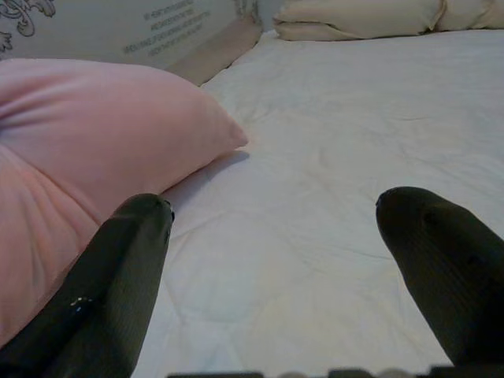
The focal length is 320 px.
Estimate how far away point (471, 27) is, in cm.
94.9
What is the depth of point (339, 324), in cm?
23.8
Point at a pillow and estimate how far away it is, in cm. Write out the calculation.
Location: (309, 20)
Opposite edges: (275, 20), (437, 20)
Apparent size = 437 - 275 = 162 px
Actual size ≈ 50.2 cm
Depth = focal length · actual size / apparent size = 320 · 50.2 / 162 = 99.2 cm
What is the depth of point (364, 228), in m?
0.318
